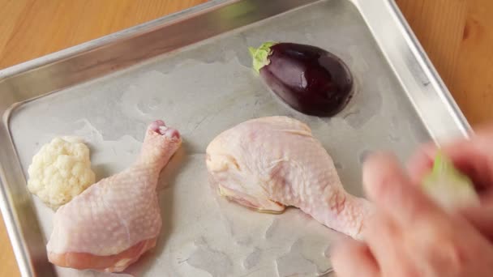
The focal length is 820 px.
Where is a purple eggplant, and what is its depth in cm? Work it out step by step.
Position in the image: (304, 77)
Opposite edges: (249, 49), (349, 99)
Span in pixels = sqrt((349 - 249)^2 + (99 - 49)^2) = 112 px
Actual span: about 9.3 cm
Distance = focal length * actual span / span in pixels = 820 * 9.3 / 112 = 68.1 cm
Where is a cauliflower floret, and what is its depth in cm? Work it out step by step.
Position in the image: (60, 172)
Opposite edges: (40, 198), (82, 142)
Span in pixels = sqrt((82 - 40)^2 + (198 - 142)^2) = 70 px
Actual span: about 5.6 cm
Distance = focal length * actual span / span in pixels = 820 * 5.6 / 70 = 65.6 cm
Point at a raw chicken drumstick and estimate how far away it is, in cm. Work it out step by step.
Position in the image: (282, 173)
Opposite edges: (214, 139), (366, 214)
Span in pixels = sqrt((366 - 214)^2 + (214 - 139)^2) = 169 px
Actual span: about 13.3 cm
Distance = focal length * actual span / span in pixels = 820 * 13.3 / 169 = 64.5 cm
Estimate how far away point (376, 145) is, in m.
0.683
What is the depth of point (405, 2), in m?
0.740
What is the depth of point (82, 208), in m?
0.626
